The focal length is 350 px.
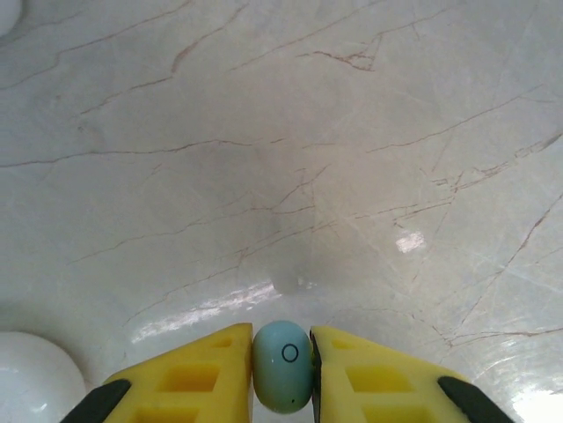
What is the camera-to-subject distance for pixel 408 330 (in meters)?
0.123

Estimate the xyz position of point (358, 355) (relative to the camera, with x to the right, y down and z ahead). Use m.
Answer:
(0.017, 0.030, 0.071)

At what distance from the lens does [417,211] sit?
4.37 inches

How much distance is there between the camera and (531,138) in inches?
4.08

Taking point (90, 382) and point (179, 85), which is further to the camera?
point (90, 382)

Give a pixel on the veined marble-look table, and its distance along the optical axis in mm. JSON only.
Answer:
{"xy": [308, 176], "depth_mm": 109}

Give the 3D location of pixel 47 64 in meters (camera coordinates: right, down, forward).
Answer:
(-0.068, -0.044, 0.102)

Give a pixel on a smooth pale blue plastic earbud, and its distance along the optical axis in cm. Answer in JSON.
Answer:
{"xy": [281, 355], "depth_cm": 7.9}

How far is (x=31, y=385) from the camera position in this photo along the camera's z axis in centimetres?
11.3

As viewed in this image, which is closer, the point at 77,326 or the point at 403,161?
the point at 403,161

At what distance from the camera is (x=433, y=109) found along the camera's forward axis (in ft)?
0.336

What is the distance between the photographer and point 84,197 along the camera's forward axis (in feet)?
0.372

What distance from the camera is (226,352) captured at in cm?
7.4

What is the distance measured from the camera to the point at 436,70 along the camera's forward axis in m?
0.099

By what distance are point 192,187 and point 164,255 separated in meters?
0.026

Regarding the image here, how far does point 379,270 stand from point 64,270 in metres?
0.110

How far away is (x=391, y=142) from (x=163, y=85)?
0.233ft

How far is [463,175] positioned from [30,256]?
0.148 m
